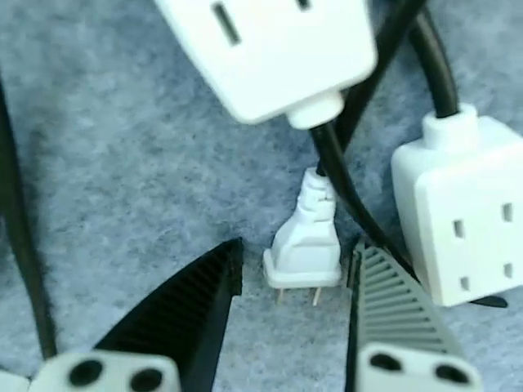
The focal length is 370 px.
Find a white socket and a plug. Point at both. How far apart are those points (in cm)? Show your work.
White socket: at (462, 212), depth: about 9.1 cm
Plug: at (304, 245), depth: about 10.9 cm
Difference across the image: about 3.8 cm
Depth difference = 10.9 - 9.1 = 1.8 cm
Distance = sqrt(difference across the image^2 + depth difference^2) = sqrt(3.8^2 + 1.8^2) = 4.2 cm
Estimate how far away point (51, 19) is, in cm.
7.4
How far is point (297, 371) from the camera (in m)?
0.17
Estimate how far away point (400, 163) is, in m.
0.10
